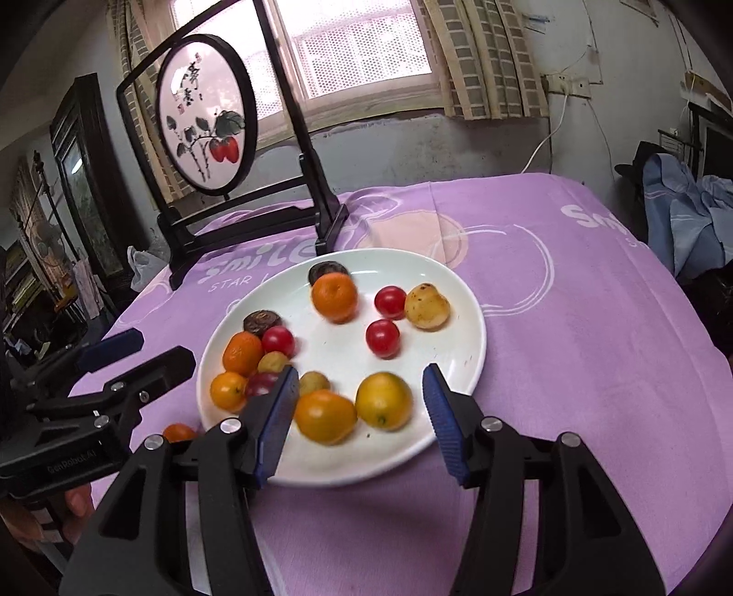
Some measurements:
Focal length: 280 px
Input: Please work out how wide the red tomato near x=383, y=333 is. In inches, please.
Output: About 1.1 inches, judging by the image.
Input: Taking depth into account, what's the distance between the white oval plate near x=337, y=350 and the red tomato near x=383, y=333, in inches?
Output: Close to 2.0 inches.
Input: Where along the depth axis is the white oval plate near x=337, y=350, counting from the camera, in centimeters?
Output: About 24.9 centimeters.
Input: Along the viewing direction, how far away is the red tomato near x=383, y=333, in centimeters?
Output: I'd say 22.0 centimeters.
